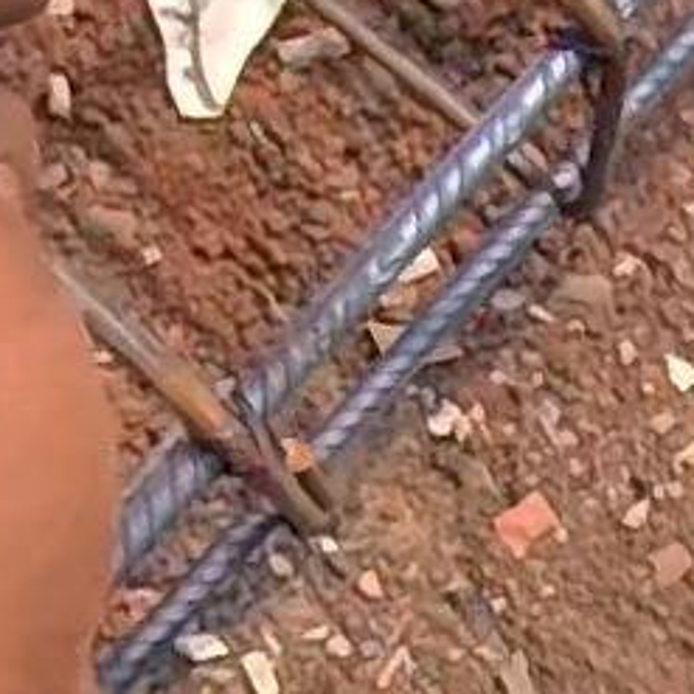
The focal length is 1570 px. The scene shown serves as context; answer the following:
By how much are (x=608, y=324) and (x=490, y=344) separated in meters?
0.045

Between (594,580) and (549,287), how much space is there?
111 mm

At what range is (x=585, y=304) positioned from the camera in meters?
0.590

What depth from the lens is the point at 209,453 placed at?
0.322 m

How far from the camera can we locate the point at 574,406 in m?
0.580

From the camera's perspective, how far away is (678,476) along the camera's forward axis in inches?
22.60

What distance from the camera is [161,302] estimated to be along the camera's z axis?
1.931 feet

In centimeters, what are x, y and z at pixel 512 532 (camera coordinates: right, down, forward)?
(6.1, 6.8, 57.0)

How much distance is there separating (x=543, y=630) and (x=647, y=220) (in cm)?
16.2

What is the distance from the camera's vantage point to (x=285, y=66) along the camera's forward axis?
0.616m

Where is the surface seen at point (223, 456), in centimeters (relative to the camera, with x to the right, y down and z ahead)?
(-2.5, 2.2, 32.0)

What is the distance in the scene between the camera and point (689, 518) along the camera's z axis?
1.866 feet

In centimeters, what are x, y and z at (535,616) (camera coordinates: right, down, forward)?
(6.8, 9.7, 56.0)

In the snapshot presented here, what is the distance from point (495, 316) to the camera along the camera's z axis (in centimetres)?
58.6

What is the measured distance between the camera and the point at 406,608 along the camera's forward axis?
22.18 inches

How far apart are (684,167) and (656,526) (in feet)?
0.462
